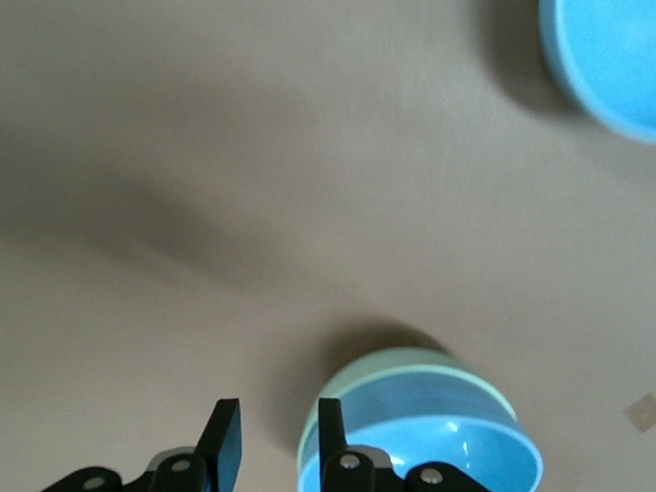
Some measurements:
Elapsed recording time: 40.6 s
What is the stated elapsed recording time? The stated elapsed recording time is 40.6 seconds.
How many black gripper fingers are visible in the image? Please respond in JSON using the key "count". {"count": 2}
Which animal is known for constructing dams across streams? The beaver.
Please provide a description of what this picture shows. The picture shows a black gripper above a pale, plain surface, with a blue bowl nested in a pale green bowl near the bottom and another blue bowl partly visible in the upper right corner.
Please tell me the depth of point (613, 131) as seen from the camera. Measure in cm. Digits only. 27.5
what is distance of point (553, 192) to the camera
Measure in cm. Digits only. 28.6
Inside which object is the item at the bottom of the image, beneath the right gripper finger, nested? The blue bowl is nested inside a pale green bowl.
Can you tell me whether the small pale mint-green bowl @ (386, 371) or the small round medium-blue bowl @ (440, 443) is closer to the camera? small pale mint-green bowl
How far does point (577, 150) lie from the point of view of this shot, in cm? Digits only. 27.8
